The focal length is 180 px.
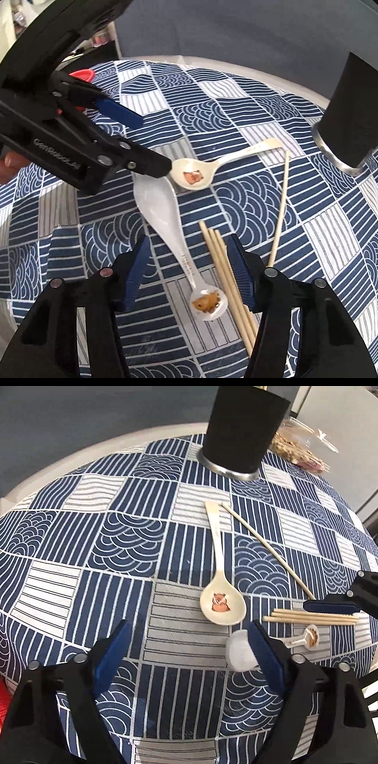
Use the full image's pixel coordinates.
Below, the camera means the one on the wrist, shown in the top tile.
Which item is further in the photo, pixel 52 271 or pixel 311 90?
pixel 311 90

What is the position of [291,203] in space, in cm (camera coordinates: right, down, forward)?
(11.2, 1.5, 17.2)

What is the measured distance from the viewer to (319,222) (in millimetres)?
158

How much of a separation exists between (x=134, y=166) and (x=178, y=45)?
1.492ft

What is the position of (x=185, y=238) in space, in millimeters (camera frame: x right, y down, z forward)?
(-3, 45, 157)

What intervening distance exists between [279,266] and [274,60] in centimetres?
41.8

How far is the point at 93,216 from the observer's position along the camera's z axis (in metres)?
0.169

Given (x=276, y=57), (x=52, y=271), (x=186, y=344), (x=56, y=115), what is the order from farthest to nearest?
(x=276, y=57), (x=52, y=271), (x=186, y=344), (x=56, y=115)

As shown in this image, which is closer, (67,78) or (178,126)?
(67,78)

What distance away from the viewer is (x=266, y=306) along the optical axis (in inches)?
2.19

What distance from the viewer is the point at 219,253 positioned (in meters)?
0.146

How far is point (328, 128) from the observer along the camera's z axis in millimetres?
195

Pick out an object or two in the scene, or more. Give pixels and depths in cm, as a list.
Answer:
- white spoon [162, 209]: 15.7 cm

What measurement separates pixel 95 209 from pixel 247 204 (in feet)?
0.524

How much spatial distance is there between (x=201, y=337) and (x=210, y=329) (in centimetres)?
1.1

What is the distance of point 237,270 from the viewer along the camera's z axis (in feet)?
0.303

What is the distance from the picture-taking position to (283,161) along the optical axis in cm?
20.1

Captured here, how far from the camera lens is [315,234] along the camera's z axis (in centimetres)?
15.2
